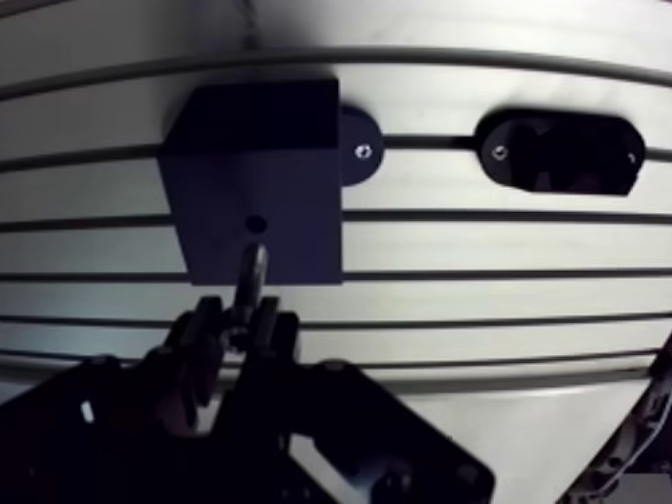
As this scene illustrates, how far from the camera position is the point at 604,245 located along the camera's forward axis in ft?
1.03

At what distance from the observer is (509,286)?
343 millimetres

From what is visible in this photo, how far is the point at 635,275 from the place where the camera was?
336 mm

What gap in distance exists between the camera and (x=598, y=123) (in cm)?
25.1

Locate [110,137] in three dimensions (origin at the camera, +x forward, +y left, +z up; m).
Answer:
(0.269, 0.128, 0.066)

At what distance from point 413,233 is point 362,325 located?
94 millimetres

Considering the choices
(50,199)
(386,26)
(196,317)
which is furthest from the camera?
(50,199)

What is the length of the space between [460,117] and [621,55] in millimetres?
98

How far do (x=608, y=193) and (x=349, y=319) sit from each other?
0.20 meters

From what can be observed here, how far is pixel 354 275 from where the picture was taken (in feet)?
1.13

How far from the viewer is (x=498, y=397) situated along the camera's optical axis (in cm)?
41.6

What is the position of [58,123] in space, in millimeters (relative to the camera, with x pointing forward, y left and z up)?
(261, 161, 76)

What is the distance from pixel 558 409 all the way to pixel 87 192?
429 millimetres

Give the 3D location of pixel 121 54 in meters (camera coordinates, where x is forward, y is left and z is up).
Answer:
(0.235, 0.110, 0.103)

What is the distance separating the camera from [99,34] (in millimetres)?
227

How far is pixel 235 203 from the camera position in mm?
214

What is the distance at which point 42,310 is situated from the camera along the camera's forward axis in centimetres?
36.9

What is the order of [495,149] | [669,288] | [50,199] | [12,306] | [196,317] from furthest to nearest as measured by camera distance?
[12,306] > [669,288] > [50,199] > [495,149] > [196,317]

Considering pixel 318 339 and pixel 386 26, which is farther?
pixel 318 339

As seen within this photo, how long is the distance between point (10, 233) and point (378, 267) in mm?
263

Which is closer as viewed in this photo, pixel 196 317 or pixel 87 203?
pixel 196 317

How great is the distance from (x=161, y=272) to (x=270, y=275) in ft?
0.45

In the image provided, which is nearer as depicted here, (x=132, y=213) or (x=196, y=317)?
(x=196, y=317)
